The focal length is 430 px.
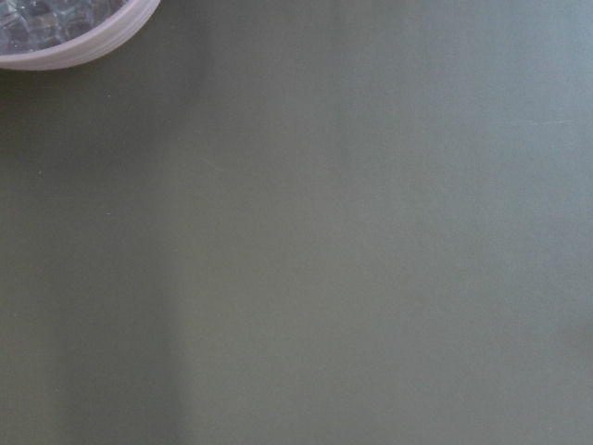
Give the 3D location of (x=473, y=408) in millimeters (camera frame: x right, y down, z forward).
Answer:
(146, 156, 355)

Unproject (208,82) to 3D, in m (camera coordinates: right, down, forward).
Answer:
(-0.068, -0.106, 0.327)

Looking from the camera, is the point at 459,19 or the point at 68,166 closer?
the point at 68,166

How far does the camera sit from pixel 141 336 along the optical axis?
1.076 feet

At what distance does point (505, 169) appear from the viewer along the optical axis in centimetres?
35.2

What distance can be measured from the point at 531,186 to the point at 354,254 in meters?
0.159

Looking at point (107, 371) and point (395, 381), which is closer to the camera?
point (107, 371)

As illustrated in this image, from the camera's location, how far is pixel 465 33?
1.134ft

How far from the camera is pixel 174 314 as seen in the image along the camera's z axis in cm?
33.0

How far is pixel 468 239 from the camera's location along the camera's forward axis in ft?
1.151

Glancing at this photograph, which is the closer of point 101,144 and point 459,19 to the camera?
point 101,144

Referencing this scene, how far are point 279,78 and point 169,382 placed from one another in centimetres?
25.0

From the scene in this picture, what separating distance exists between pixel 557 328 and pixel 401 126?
0.708 ft

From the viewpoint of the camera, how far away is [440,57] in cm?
34.4

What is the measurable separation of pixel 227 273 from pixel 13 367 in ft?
0.568

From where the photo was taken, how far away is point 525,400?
0.360 metres

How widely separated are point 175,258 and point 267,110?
0.439 feet

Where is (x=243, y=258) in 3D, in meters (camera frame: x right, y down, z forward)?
(-0.042, 0.029, 0.334)

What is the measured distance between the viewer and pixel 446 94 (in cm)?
34.6

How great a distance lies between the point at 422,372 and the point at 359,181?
0.164m

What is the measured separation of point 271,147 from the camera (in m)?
0.333
